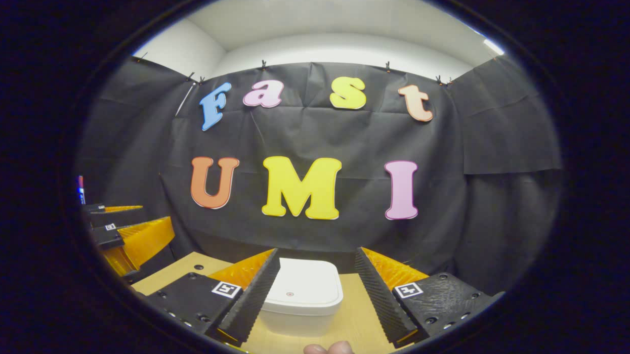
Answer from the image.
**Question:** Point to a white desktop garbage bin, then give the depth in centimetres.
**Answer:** x=301, y=303, 22.2 cm

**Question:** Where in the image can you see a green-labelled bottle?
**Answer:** I can't find the green-labelled bottle in this picture.

